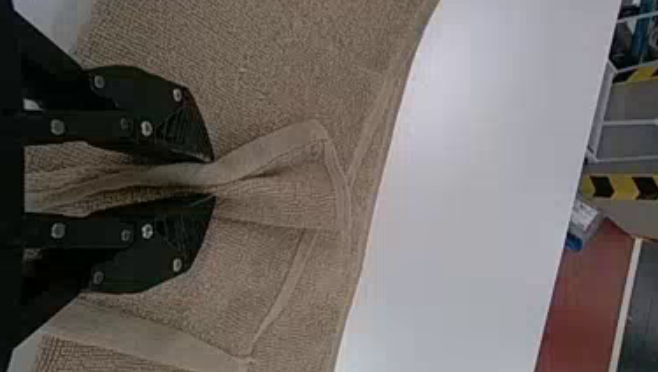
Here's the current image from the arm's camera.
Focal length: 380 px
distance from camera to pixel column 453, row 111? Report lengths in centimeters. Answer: roughly 32.7 cm
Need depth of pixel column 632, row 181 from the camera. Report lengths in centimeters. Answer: roughly 177.4 cm
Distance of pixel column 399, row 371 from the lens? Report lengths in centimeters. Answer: roughly 30.5 cm
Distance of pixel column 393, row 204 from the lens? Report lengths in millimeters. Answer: roughly 295 mm
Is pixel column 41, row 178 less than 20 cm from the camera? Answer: yes
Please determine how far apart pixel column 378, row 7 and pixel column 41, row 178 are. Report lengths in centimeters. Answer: roughly 21.5 cm
